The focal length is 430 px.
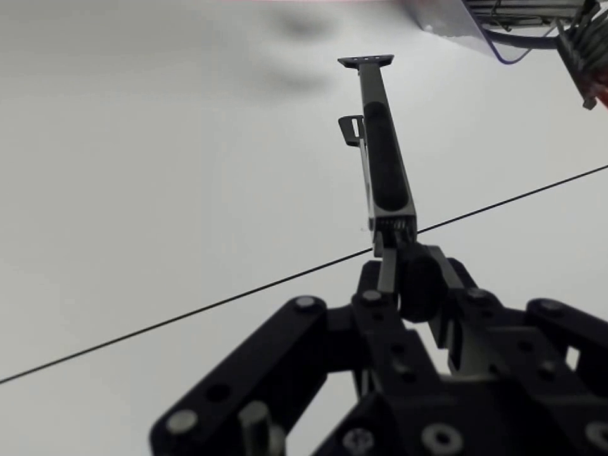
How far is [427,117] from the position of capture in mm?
545

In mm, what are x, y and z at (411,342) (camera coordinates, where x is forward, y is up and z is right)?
(99, -27, 25)

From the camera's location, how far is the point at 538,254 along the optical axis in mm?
708

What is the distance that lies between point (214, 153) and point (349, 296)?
30.5cm

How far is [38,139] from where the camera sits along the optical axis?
0.482 metres

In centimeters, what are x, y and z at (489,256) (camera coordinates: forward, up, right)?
(69.0, -4.7, 30.2)

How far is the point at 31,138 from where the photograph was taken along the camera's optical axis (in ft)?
1.576

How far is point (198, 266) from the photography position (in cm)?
59.7

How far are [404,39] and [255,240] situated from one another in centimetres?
31.1

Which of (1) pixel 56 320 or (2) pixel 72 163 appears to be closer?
(2) pixel 72 163

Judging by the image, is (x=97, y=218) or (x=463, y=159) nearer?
(x=97, y=218)

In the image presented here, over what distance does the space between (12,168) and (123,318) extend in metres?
0.238

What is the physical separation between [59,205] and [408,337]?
525 mm

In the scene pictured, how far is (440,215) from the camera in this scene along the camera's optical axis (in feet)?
2.059

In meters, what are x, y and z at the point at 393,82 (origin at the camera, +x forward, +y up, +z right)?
(0.515, 0.175, 0.108)

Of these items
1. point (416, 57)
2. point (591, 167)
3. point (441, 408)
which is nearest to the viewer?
point (441, 408)

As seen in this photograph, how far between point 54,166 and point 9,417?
42.2 cm

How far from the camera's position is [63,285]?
1.892 feet

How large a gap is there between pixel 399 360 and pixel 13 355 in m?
0.690

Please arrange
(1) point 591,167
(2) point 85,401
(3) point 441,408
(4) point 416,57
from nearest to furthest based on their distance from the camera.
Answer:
(3) point 441,408, (4) point 416,57, (1) point 591,167, (2) point 85,401

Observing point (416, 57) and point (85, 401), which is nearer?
point (416, 57)

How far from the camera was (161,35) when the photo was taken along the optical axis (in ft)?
1.476

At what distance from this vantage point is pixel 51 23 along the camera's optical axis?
0.430 metres
